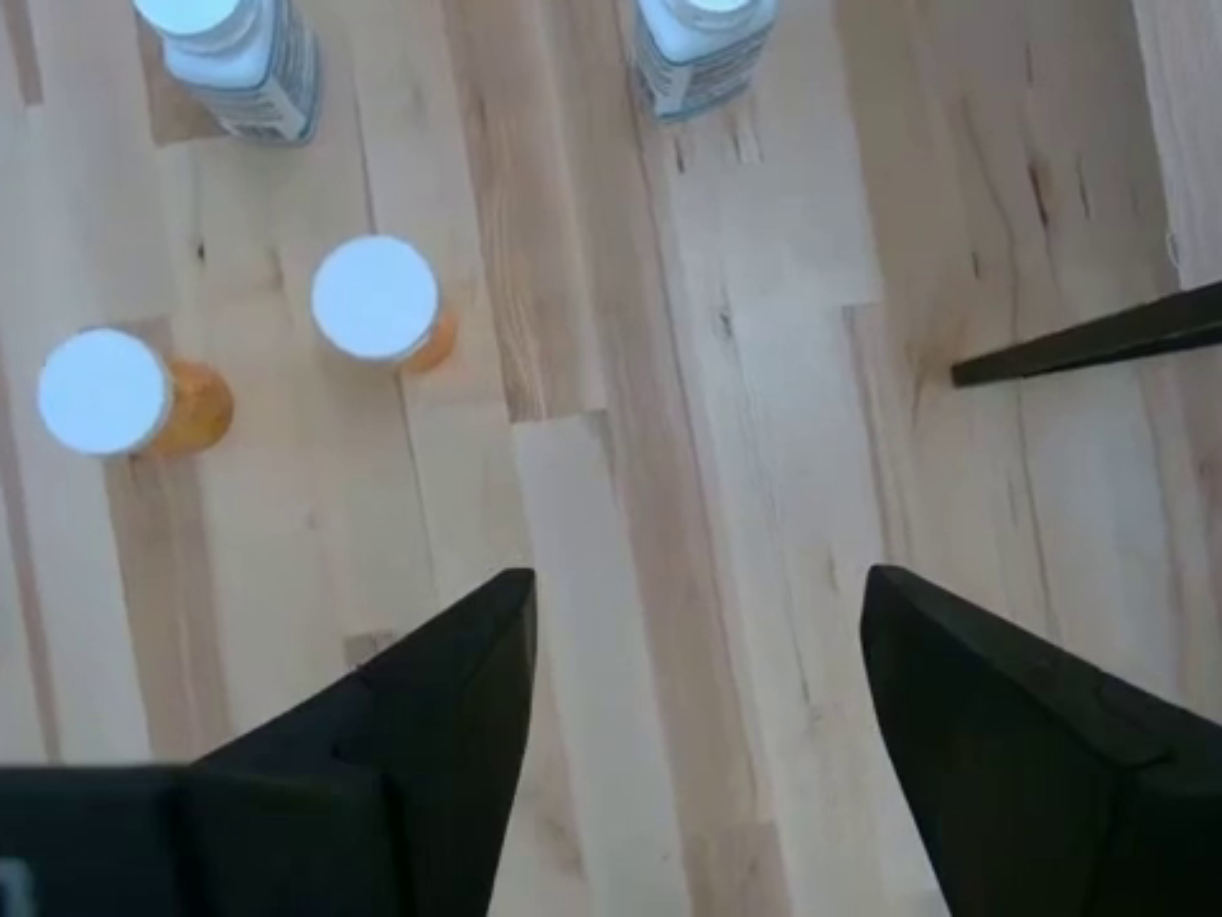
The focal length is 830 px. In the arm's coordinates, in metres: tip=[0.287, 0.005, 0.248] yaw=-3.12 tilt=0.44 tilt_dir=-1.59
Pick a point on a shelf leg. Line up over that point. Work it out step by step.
Shelf leg: pixel (1179, 324)
Going straight down, the gripper lands at: (639, 555)
Gap right in the image ≈ 0.147 m
Gap up in the image ≈ 0.068 m
Image right, in the arm's axes = (cos(yaw), sin(yaw)) = (cos(-3.12), sin(-3.12)) = (-1.000, -0.022)
Image up, in the arm's axes = (-sin(yaw), cos(yaw)) = (0.022, -1.000)
Move = gap right · image right + gap up · image up = 0.147 · (-1.000, -0.022) + 0.068 · (0.022, -1.000) = (-0.146, -0.071) m
Target = tip + move = (0.287, 0.005) + (-0.146, -0.071) = (0.141, -0.066) m
Distance to move = √((-0.146)² + (-0.071)²) = 0.162 m
Lined up before the move (within 0.02 m)? 0.162 ≥ 0.02, so no
